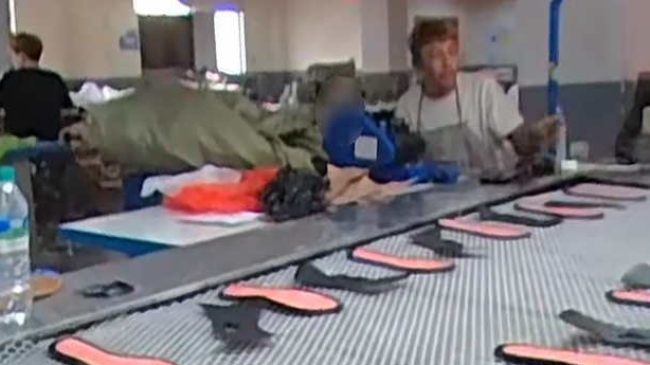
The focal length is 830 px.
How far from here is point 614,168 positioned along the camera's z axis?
247.7cm

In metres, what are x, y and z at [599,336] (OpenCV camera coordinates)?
(0.369, 0.208, 1.106)

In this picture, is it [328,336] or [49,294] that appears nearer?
[328,336]

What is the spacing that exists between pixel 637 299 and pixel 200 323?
26.00 inches

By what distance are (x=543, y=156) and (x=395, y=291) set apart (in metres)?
1.204

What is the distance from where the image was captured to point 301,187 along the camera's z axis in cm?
210.6

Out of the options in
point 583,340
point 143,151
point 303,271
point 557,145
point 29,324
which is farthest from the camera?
point 143,151

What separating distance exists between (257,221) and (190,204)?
1.117 ft

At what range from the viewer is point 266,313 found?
1272 millimetres

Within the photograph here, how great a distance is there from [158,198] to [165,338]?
1.100 meters

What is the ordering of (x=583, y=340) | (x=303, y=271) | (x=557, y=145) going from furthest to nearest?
(x=557, y=145)
(x=303, y=271)
(x=583, y=340)

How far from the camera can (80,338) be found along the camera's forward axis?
1155mm

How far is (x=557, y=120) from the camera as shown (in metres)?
2.354

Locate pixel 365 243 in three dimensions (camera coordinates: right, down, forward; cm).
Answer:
(8.3, 12.5, 168.1)

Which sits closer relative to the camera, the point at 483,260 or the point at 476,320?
the point at 476,320

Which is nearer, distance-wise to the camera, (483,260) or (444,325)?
(444,325)

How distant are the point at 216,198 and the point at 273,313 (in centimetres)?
87.2

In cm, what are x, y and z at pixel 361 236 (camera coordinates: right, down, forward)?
(7.6, 11.2, 171.1)

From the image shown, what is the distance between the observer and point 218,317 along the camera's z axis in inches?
50.05

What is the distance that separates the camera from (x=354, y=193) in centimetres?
214.7

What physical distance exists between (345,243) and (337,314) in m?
0.411

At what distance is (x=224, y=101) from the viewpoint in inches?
92.14

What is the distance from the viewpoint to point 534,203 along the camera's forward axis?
2034mm
